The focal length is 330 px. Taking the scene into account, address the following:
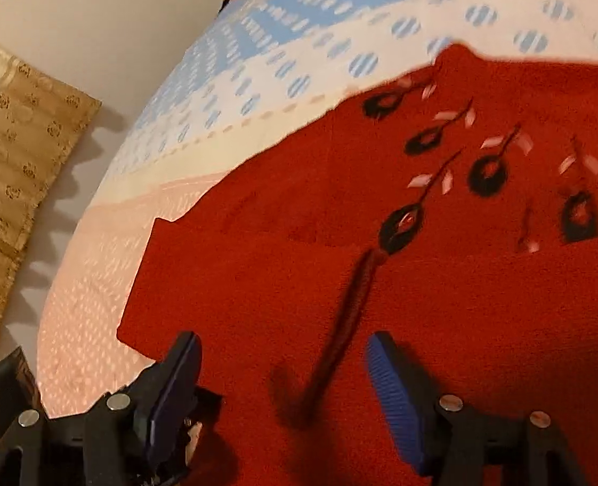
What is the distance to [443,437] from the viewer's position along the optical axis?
0.214ft

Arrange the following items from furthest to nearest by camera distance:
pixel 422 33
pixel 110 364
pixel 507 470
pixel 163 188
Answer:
1. pixel 163 188
2. pixel 110 364
3. pixel 422 33
4. pixel 507 470

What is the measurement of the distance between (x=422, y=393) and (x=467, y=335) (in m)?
0.050

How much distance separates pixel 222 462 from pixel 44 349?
626 millimetres

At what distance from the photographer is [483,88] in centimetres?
16.2

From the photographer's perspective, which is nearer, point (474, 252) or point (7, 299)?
point (474, 252)

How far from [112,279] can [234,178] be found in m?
0.248

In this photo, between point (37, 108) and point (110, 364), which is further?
point (37, 108)

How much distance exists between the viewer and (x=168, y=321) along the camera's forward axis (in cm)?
23.7

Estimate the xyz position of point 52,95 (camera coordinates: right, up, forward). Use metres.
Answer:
(-1.198, 0.744, 1.161)

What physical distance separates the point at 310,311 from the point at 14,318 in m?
1.729

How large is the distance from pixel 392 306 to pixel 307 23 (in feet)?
1.377

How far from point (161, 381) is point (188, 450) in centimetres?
14.3

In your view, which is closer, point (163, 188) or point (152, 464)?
point (152, 464)

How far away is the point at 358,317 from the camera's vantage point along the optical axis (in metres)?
0.151

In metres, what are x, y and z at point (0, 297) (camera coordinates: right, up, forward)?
(-1.395, -0.244, 1.051)

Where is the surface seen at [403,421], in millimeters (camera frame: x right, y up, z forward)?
(29, -47, 76)

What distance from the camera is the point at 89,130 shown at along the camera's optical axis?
1378mm

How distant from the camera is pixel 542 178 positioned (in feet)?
0.397

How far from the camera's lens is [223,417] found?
6.54 inches

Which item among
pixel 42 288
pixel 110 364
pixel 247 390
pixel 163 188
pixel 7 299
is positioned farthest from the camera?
pixel 42 288

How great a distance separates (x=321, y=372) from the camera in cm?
14.6

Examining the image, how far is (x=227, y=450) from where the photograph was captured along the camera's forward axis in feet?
0.509
